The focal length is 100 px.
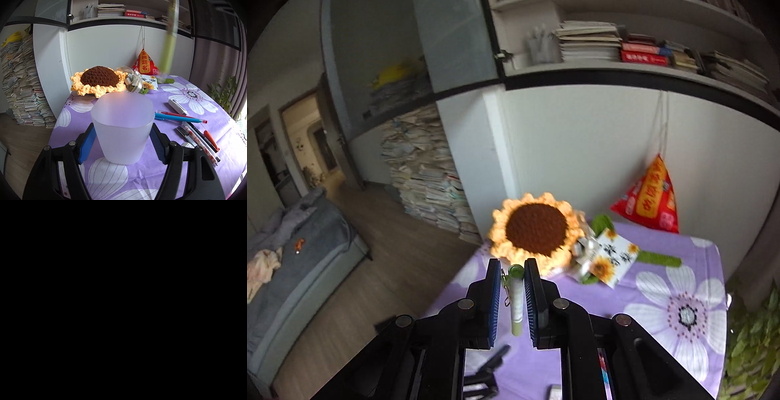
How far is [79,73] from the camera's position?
33.2 cm

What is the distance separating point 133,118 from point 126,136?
1.8 cm

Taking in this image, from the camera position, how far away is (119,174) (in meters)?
0.114

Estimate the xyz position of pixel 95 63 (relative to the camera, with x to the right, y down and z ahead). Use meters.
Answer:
(-0.188, -0.250, 0.579)

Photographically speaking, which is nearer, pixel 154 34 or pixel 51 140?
pixel 51 140

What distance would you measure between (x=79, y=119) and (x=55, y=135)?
0.077 m

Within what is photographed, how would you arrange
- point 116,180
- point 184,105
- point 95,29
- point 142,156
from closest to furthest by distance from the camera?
point 116,180 → point 142,156 → point 184,105 → point 95,29

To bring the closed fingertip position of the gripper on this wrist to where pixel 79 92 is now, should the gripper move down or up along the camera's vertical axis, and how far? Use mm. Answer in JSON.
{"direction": "up", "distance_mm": 57}

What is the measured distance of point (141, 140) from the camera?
91 millimetres

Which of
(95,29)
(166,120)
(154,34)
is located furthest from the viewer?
(154,34)

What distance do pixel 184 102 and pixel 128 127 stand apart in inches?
11.11

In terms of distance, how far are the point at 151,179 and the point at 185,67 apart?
93.2 cm

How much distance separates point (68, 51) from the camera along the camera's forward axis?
48.4 cm

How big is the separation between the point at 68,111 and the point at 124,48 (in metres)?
0.524

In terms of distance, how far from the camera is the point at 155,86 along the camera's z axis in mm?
320

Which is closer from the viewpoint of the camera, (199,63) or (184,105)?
(184,105)

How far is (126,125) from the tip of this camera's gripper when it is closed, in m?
0.055

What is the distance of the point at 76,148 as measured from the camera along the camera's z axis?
0.229ft

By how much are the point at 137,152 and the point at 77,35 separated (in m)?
0.663

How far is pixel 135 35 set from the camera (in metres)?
0.521

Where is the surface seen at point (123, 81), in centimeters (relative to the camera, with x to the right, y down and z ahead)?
(-0.2, -6.7, 32.4)

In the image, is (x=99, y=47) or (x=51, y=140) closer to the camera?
(x=51, y=140)

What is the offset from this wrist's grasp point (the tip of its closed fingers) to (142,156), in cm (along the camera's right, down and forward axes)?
(3.2, 6.3, 1.1)

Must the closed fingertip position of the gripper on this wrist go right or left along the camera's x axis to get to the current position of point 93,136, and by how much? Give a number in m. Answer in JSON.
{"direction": "left", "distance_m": 0.037}

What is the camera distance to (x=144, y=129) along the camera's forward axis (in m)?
0.081

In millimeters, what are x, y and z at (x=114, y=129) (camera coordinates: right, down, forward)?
(-8, 24, 77)

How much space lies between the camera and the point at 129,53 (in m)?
0.586
